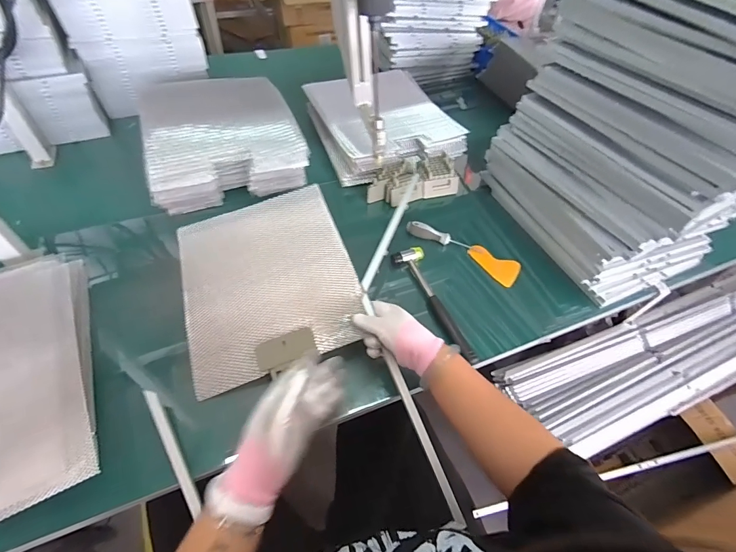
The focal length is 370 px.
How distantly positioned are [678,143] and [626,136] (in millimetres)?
70

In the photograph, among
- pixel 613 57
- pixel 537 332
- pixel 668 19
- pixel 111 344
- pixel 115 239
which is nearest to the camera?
pixel 668 19

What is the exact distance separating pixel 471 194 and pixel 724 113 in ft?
1.55

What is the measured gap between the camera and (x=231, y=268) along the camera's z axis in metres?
0.64

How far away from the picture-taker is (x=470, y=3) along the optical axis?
100.2 cm

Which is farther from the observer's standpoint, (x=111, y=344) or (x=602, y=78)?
(x=111, y=344)

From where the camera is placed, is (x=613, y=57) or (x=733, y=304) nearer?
(x=613, y=57)

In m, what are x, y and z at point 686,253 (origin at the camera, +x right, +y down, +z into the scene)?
(0.600, -0.043, 0.695)

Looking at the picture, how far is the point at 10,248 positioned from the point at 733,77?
39.97 inches

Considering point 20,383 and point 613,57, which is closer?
point 20,383

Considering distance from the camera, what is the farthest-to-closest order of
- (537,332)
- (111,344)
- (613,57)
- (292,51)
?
(292,51)
(111,344)
(537,332)
(613,57)

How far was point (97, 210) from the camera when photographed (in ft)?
3.06

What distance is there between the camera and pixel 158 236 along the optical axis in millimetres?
1071

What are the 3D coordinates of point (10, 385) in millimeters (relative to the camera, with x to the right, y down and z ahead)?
(-454, 139, 468)

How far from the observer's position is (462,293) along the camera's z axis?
3.356 feet

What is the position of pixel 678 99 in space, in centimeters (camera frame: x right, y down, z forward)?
(40.9, -23.3, 48.6)

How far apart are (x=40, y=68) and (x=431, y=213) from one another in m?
0.87

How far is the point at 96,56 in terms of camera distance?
799 millimetres

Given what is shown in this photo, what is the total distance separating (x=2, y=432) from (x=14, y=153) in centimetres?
61.7

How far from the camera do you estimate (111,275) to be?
105.7cm

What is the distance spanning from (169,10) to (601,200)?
94.4cm

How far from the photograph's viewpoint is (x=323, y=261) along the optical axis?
2.072 feet

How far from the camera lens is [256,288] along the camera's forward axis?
619mm
